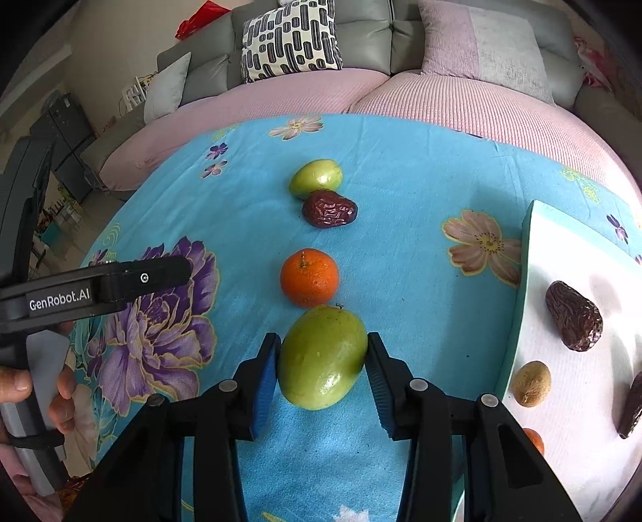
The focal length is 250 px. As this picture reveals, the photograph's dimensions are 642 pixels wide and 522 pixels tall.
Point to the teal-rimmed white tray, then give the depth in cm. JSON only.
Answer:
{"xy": [522, 289], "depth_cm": 11.8}

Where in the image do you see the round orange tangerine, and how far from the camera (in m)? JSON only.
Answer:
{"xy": [309, 277], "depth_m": 0.149}

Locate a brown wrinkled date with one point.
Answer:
[574, 317]

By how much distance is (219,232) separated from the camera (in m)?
0.229

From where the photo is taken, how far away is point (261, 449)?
0.118 meters

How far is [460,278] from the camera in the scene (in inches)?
6.05

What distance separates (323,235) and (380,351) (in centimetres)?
12.4

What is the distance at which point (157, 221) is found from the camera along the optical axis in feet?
0.891

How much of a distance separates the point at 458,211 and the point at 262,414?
208 millimetres

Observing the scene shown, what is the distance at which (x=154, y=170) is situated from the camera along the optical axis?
0.698 m

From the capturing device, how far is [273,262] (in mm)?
195

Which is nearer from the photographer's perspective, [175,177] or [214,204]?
[214,204]

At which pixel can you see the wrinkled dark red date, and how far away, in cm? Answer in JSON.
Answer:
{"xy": [330, 209], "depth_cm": 18.8}

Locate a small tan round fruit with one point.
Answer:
(531, 384)

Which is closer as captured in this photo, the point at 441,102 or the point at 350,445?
the point at 350,445

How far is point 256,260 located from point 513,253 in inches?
8.42

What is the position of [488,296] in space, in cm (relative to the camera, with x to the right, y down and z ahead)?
(11.6, 1.4, 14.1)

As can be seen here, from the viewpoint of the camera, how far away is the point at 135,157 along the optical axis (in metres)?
0.746

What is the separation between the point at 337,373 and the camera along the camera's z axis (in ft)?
0.315

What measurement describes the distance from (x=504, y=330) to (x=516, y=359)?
0.022 meters

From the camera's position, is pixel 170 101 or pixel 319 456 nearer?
pixel 319 456

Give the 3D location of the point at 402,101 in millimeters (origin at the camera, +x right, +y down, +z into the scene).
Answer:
(151, -318, 348)
